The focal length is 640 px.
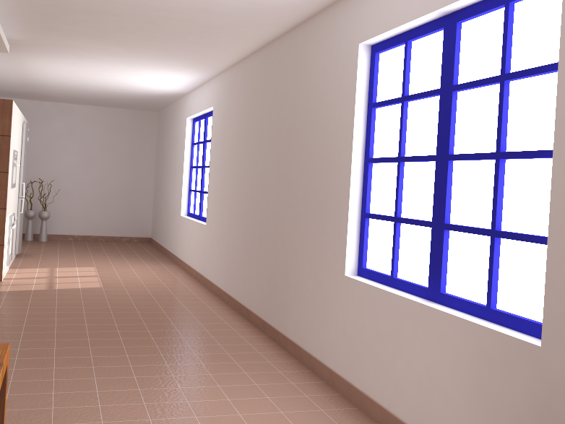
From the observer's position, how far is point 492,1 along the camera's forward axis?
284 centimetres

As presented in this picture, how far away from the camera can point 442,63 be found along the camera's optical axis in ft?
10.5

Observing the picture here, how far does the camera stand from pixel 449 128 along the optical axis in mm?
3131

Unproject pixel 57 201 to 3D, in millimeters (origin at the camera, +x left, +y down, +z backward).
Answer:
(4103, -186, -11607)

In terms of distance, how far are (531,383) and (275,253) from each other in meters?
3.00

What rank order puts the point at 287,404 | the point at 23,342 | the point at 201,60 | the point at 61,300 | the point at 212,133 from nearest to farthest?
the point at 287,404, the point at 23,342, the point at 61,300, the point at 201,60, the point at 212,133

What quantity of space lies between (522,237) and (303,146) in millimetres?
2365

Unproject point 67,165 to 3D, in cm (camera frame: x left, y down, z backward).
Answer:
(393, -85, -1162)

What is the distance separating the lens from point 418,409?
123 inches

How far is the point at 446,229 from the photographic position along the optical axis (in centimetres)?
312

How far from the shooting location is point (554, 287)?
2.32 meters

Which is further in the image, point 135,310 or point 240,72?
point 240,72

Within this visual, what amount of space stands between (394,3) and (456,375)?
1.99 metres

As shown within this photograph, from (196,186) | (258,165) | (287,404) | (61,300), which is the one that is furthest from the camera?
(196,186)

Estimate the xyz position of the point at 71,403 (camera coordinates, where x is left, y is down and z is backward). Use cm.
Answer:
(114, 103, -347)

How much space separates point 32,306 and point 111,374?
7.20ft

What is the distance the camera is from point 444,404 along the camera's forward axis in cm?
294

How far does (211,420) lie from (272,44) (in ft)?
11.2

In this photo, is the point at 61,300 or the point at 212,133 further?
the point at 212,133

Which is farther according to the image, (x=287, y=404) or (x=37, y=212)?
(x=37, y=212)

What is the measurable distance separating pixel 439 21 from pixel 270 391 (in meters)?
2.32

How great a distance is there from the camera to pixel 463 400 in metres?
2.80

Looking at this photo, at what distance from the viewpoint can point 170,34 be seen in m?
5.51
